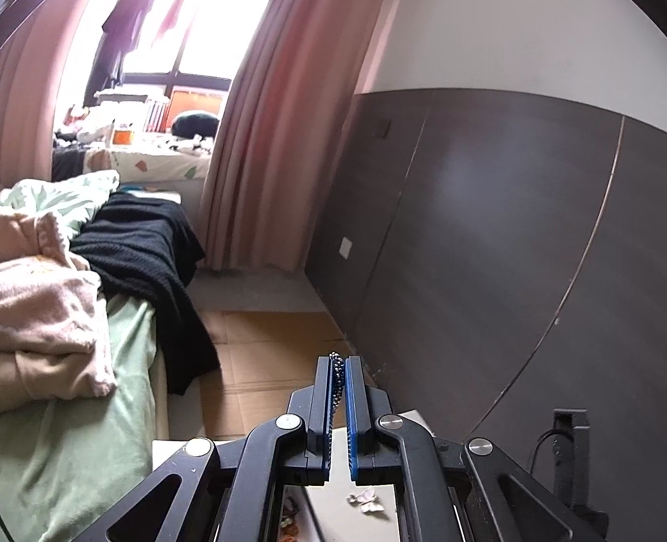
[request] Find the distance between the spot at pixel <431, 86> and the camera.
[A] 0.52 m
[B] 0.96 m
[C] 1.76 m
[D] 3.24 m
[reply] [B]
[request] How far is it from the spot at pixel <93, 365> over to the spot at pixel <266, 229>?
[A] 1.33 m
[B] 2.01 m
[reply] [A]
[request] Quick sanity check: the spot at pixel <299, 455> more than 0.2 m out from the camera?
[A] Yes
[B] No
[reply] [B]
